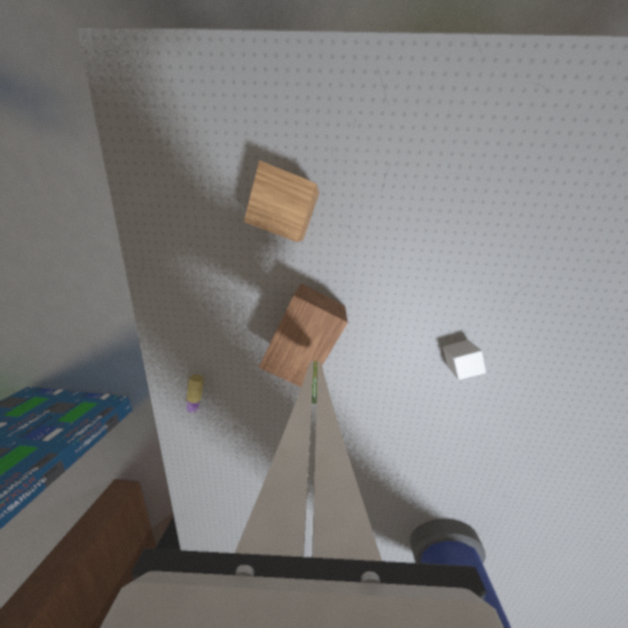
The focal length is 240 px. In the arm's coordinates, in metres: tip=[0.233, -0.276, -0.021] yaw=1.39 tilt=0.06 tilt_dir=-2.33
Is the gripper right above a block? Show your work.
Block: pixel (304, 334)
Spot straight below the gripper: (317, 352)
Offset right in the picture ≈ -0.011 m
Offset up in the picture ≈ 0.015 m
Picture right, in the arm's axes = (cos(yaw), sin(yaw)) = (cos(1.39), sin(1.39)) = (0.180, 0.984)
Picture up, in the arm's axes = (-sin(yaw), cos(yaw)) = (-0.984, 0.180)
Move = offset right × picture right + offset up × picture up = -0.011 × (0.180, 0.984) + 0.015 × (-0.984, 0.180) = (-0.017, -0.008) m
Target = tip + move = (0.233, -0.276) + (-0.017, -0.008) = (0.216, -0.284) m
Distance to move = √((-0.017)² + (-0.008)²) = 0.019 m
Lined up (within 0.02 m)? 0.019 < 0.02, so yes
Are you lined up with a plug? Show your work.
Plug: pixel (194, 393)
Spot straight below the gripper: (317, 352)
Offset right in the picture ≈ -0.133 m
Offset up in the picture ≈ -0.076 m
Picture right, in the arm's axes = (cos(yaw), sin(yaw)) = (cos(1.39), sin(1.39)) = (0.180, 0.984)
Picture up, in the arm's axes = (-sin(yaw), cos(yaw)) = (-0.984, 0.180)
Move = offset right × picture right + offset up × picture up = -0.133 × (0.180, 0.984) + (-0.076) × (-0.984, 0.180) = (0.051, -0.145) m
Target = tip + move = (0.233, -0.276) + (0.051, -0.145) = (0.284, -0.421) m
Distance to move = √(0.051² + (-0.145)²) = 0.154 m
Lined up (within 0.02 m)? 0.154 ≥ 0.02, so no
